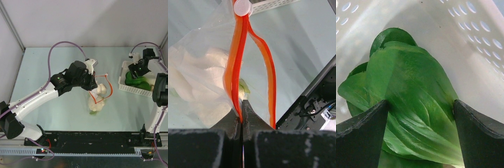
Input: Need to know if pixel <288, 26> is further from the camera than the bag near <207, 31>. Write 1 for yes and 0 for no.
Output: 1
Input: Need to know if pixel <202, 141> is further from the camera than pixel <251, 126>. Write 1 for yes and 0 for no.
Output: 0
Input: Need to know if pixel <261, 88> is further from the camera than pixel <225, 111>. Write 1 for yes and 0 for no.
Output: 1
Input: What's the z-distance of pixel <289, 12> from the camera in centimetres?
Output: 45.8 centimetres
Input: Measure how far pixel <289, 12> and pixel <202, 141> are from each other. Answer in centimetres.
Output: 49.8 centimetres
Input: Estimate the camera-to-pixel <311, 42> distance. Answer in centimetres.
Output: 49.1 centimetres
